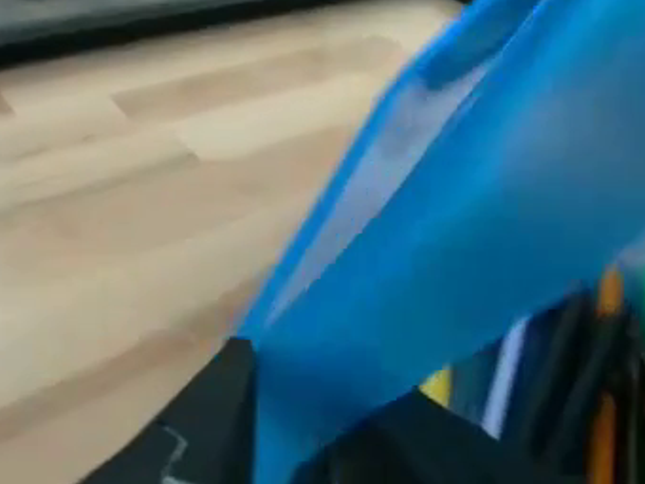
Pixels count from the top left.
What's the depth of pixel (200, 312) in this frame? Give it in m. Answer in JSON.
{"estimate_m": 0.234}

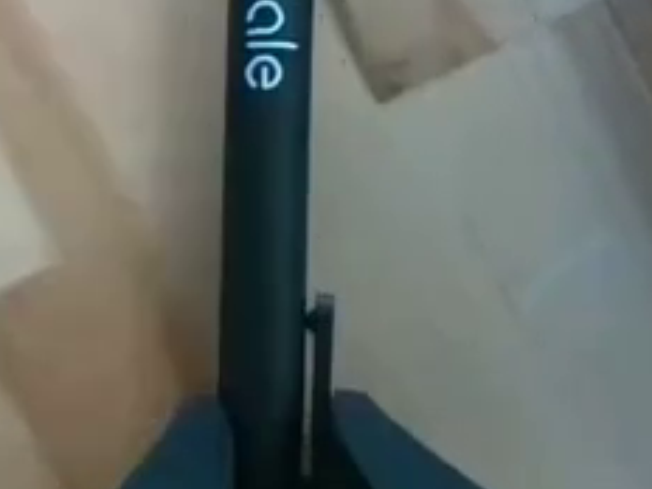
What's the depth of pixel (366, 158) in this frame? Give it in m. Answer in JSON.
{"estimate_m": 0.115}

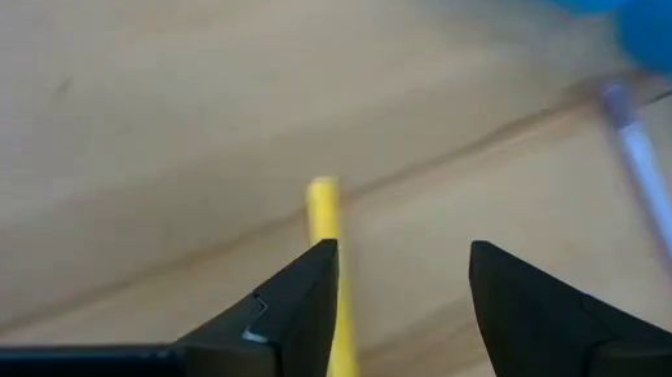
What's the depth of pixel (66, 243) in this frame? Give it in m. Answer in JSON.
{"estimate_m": 0.139}

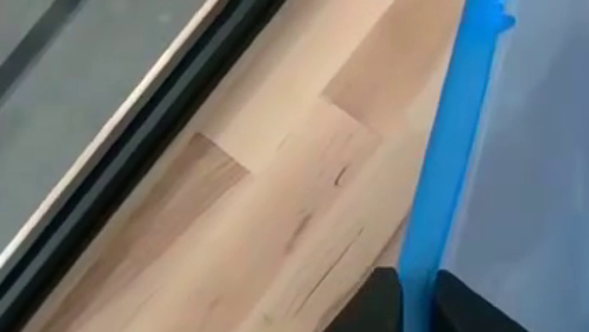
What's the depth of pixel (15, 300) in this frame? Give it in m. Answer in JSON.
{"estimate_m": 0.289}

